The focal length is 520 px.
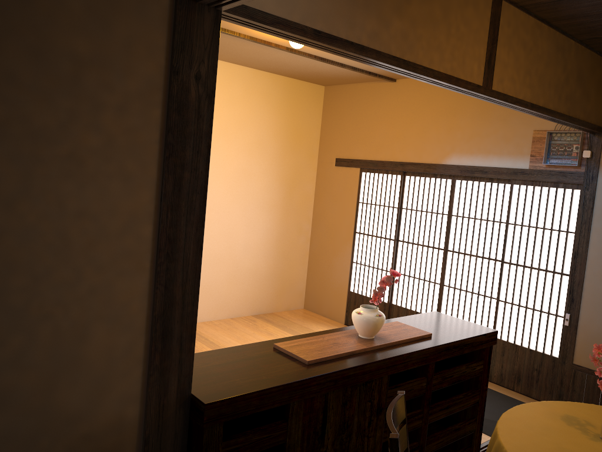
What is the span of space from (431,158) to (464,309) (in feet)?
5.44

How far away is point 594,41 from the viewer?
12.7 feet

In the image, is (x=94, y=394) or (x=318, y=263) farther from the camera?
(x=318, y=263)

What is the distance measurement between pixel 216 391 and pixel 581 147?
391cm

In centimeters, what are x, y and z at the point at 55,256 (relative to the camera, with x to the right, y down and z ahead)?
(-79, 15, 167)

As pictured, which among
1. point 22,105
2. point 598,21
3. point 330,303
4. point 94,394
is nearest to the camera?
point 22,105

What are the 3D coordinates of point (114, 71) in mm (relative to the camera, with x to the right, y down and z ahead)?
(-616, -461, 1724)

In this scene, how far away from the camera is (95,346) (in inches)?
70.4

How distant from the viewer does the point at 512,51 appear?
3321 millimetres

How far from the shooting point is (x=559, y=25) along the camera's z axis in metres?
3.59

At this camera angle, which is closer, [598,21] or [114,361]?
[114,361]

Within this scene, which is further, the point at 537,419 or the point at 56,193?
the point at 537,419

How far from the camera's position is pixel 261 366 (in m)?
2.40

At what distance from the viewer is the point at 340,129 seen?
6801mm

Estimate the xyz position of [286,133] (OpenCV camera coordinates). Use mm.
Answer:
(-193, -997, 6701)

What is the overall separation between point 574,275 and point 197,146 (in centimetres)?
391

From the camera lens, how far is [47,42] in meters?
1.58

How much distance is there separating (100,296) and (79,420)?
0.43m

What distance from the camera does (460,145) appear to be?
215 inches

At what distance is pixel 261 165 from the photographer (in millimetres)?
6507

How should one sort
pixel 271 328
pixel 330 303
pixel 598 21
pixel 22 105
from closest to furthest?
pixel 22 105
pixel 598 21
pixel 271 328
pixel 330 303

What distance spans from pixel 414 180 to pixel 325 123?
1.66 meters

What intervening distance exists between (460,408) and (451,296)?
14.9 feet
